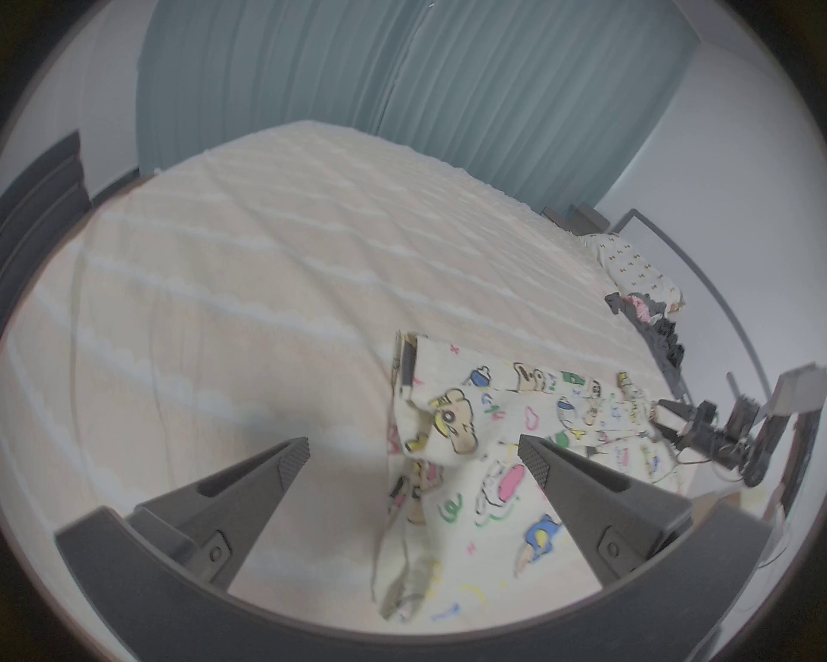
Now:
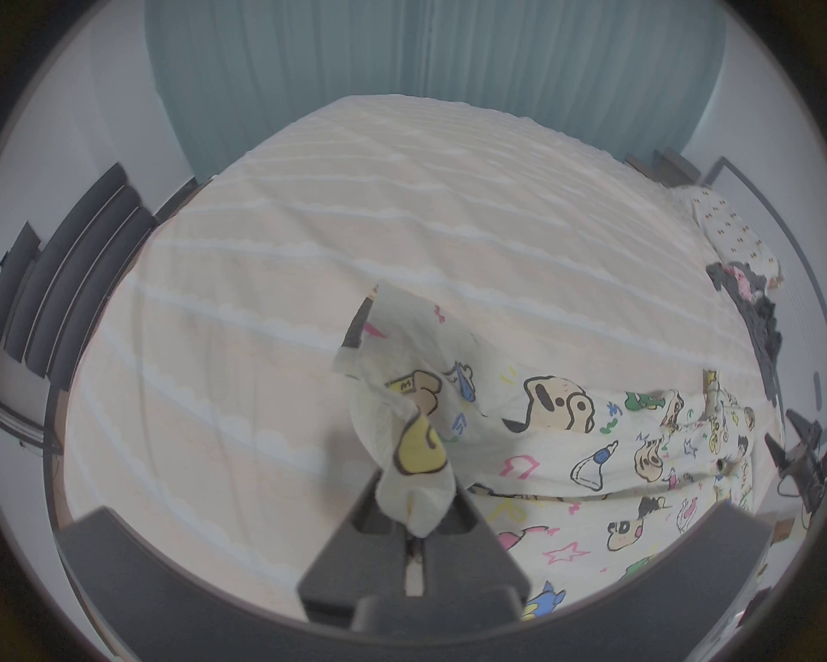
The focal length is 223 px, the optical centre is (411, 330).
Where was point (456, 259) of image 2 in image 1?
[388, 268]
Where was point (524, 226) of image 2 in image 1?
[445, 252]
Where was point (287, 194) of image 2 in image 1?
[245, 195]
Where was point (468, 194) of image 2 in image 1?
[402, 222]
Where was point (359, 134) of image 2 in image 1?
[315, 158]
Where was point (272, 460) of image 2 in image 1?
[213, 419]
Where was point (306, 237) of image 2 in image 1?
[261, 232]
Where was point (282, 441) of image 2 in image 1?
[225, 400]
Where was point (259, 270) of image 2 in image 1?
[214, 252]
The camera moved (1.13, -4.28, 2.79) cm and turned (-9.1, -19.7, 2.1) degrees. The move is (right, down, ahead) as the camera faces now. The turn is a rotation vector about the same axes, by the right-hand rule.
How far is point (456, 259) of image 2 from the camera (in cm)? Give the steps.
In image 1: (388, 268)
Lens distortion: small
Corrected for the turn = (388, 268) rotated by (9.1, 19.7, -2.1) degrees = (464, 225)
Parallax in y = 225 - 259 = -34 px
Pixels from centre = 225 - 330 = -105 px
Depth = (focal length * move down - pixels from centre * move ahead) / parallax = (223 * (-4.28) - (-105) * 2.79) / (-34) = (-954.44 - (-292.95)) / (-34) = -661.49 / (-34) = 19.5 cm
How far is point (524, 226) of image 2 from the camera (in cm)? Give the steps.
In image 1: (445, 252)
Lens distortion: too large to triangulate
Estimated depth: about 22.9 cm
